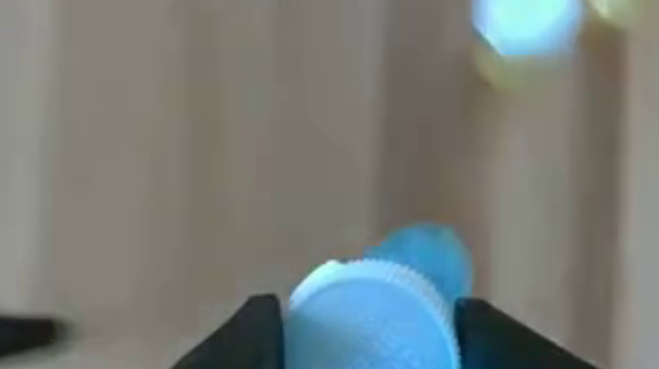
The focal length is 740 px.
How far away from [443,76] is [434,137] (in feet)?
0.076

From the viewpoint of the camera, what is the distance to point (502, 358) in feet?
0.279

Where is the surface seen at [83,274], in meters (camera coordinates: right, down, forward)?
(-0.096, 0.035, 0.286)

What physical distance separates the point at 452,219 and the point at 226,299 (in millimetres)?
89

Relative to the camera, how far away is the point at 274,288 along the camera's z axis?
276 millimetres

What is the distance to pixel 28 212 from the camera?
29.1 cm

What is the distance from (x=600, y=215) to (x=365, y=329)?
192mm

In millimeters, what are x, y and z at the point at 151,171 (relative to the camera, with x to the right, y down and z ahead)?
(-69, -5, 286)

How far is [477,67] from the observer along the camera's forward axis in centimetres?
27.4

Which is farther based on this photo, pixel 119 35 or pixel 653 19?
pixel 119 35

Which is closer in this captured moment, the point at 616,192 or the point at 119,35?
the point at 616,192

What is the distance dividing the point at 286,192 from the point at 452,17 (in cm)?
9.0

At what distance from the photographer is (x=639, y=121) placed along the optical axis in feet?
0.869

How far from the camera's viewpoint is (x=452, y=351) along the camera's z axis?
0.308 ft

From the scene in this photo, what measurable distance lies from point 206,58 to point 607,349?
183 millimetres

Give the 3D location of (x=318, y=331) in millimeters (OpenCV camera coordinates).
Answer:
(-2, 19, 95)

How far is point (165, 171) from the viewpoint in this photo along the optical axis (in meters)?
0.285

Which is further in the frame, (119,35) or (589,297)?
(119,35)

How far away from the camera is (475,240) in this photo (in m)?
0.268

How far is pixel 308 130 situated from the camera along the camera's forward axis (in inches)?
11.01

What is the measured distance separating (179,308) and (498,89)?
5.69 inches
